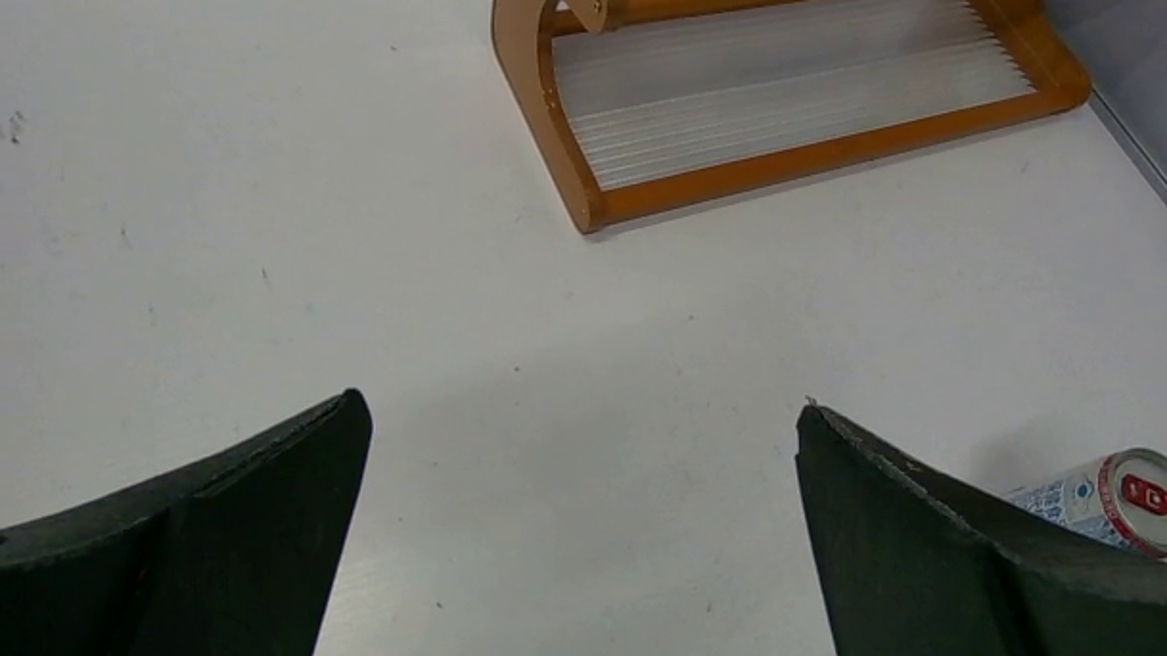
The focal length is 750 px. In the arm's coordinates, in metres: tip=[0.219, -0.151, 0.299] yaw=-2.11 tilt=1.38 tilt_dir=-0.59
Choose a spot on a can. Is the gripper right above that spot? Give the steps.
Can: at (1131, 501)
Spot straight below the gripper: (477, 615)
Error right in the image: about 0.298 m
Error up in the image: about 0.043 m
Image right, in the arm's axes = (cos(yaw), sin(yaw)) = (cos(-2.11), sin(-2.11)) = (-0.513, -0.858)
Image up, in the arm's axes = (-sin(yaw), cos(yaw)) = (0.858, -0.513)
Move = error right * image right + error up * image up = 0.298 * (-0.513, -0.858) + 0.043 * (0.858, -0.513) = (-0.116, -0.278) m
Goal = tip + move = (0.219, -0.151) + (-0.116, -0.278) = (0.103, -0.429) m
Length of the move = sqrt((-0.116)^2 + (-0.278)^2) = 0.301 m
Lined up (within 0.02 m)? 0.301 >= 0.02, so no
